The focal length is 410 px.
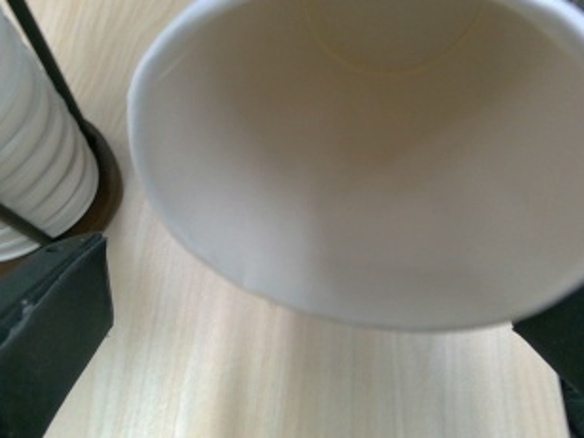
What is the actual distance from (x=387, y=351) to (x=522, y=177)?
15.6 centimetres

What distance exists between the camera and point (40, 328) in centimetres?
7.1

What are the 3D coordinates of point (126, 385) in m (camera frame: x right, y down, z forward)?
(-0.080, 0.080, 0.193)

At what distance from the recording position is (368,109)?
13.3 centimetres

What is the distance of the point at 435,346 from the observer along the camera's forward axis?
0.220 m

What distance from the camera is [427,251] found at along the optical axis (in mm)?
95

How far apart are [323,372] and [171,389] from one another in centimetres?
7.5

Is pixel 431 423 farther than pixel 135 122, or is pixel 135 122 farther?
pixel 431 423

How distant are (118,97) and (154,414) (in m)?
0.194

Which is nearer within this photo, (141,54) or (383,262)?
(383,262)

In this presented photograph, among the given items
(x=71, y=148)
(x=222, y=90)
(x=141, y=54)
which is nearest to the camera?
(x=222, y=90)

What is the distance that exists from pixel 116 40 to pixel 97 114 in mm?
67

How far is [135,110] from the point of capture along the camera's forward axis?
63 mm

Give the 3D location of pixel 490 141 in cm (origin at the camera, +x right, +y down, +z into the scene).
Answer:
(4.4, -1.7, 9.4)

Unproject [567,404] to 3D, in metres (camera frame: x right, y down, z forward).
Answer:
(0.203, 0.137, 0.312)

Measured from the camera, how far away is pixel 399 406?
0.205 meters

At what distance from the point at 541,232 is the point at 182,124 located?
0.068 metres

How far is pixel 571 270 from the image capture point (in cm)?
7.3

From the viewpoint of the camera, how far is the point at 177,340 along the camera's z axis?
206mm

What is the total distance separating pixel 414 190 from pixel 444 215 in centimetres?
1.4

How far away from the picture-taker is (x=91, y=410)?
0.187 m

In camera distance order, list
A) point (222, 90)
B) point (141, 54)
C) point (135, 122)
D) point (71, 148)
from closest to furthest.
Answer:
point (135, 122) < point (222, 90) < point (71, 148) < point (141, 54)

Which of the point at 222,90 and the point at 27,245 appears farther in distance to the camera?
the point at 27,245
